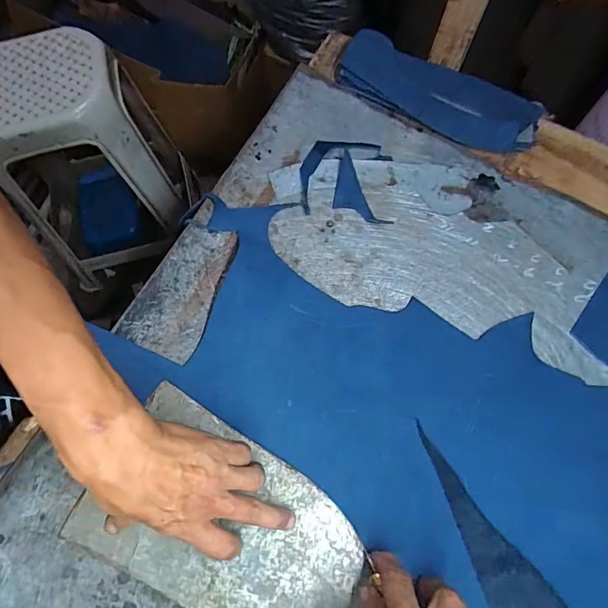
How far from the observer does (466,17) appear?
488 millimetres

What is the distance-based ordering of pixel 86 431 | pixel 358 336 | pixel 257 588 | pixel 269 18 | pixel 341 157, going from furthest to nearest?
pixel 269 18, pixel 341 157, pixel 358 336, pixel 257 588, pixel 86 431

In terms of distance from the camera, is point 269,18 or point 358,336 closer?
point 358,336

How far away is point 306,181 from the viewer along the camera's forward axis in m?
0.487

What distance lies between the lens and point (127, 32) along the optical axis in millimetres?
1425

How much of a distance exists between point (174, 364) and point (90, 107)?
0.770 meters

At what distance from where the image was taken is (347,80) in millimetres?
517

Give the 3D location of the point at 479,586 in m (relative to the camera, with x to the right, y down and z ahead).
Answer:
(0.144, 0.233, 0.365)

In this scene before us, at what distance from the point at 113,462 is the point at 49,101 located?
0.907m

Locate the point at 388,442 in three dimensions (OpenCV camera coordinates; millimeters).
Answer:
(77, 127, 406)

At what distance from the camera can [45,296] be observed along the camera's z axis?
271mm

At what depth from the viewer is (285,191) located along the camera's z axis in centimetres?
48.1

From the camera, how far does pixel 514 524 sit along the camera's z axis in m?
0.384

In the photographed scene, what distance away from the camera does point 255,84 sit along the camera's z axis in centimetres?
138.9

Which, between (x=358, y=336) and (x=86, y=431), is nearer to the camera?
(x=86, y=431)

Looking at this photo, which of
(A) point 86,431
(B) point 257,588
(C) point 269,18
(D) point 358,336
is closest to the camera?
(A) point 86,431

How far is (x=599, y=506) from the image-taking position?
39.2cm

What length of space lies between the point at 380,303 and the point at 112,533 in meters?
0.318

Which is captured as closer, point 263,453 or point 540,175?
point 263,453

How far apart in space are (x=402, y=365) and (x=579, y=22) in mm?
1092

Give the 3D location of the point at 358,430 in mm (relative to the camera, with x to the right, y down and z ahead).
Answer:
(49, 117, 409)

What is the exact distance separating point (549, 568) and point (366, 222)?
0.353 m

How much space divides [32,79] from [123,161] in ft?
0.749
